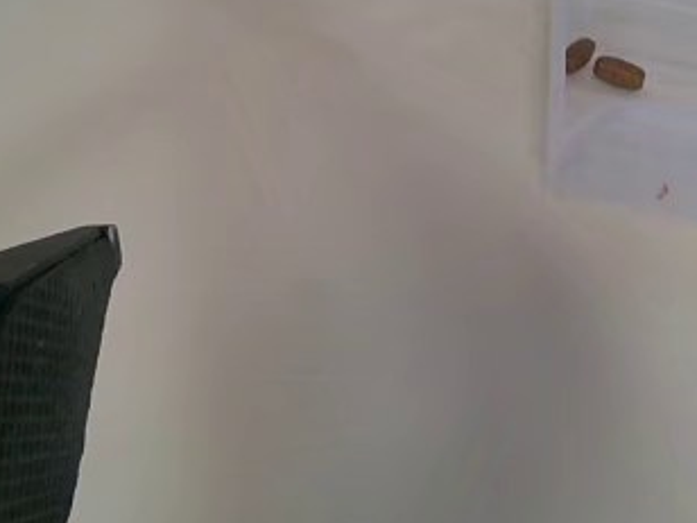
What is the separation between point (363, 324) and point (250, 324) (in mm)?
30

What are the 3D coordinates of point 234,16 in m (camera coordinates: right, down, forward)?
(-0.042, -0.090, 0.324)

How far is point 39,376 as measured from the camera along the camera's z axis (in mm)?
80

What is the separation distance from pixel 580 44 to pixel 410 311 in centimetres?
14.1

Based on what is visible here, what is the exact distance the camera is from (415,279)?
25.7 centimetres

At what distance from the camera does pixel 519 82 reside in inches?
12.59

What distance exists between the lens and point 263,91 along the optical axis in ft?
0.985

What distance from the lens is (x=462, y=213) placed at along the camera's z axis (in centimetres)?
27.6

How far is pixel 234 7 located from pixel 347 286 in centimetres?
13.3

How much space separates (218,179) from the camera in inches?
10.73

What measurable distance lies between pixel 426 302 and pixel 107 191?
99 mm

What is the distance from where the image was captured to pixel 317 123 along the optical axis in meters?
0.294

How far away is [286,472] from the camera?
0.217 metres

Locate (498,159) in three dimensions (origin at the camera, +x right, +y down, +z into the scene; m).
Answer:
(0.050, -0.034, 0.293)

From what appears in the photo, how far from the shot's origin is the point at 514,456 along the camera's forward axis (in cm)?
22.7

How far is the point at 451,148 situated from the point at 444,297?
6.2 cm

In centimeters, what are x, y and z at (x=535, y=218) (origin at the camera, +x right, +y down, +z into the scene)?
(5.8, -1.4, 27.8)

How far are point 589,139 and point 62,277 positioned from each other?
0.746 feet
